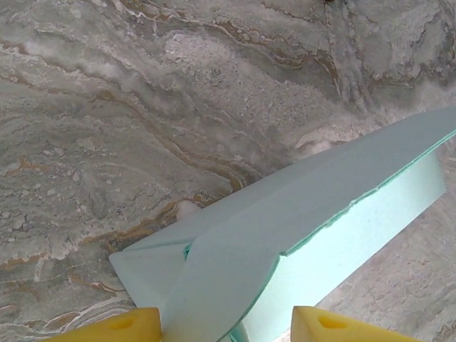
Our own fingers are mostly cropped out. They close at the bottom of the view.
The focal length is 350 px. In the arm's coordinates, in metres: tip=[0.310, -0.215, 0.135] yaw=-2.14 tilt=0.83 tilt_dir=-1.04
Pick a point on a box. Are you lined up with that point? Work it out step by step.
Box: at (286, 241)
Going straight down, the gripper lands at: (131, 309)
Error right in the picture: about 0.012 m
Error up in the picture: about 0.023 m
Picture right, in the arm's axes = (cos(yaw), sin(yaw)) = (cos(-2.14), sin(-2.14)) = (-0.539, -0.842)
Picture up, in the arm's axes = (-sin(yaw), cos(yaw)) = (0.842, -0.539)
Move = error right * picture right + error up * picture up = 0.012 * (-0.539, -0.842) + 0.023 * (0.842, -0.539) = (0.013, -0.023) m
Target = tip + move = (0.310, -0.215) + (0.013, -0.023) = (0.323, -0.238) m
Length of the move = sqrt(0.013^2 + (-0.023)^2) = 0.026 m
Lined up (within 0.02 m)? 0.026 >= 0.02, so no
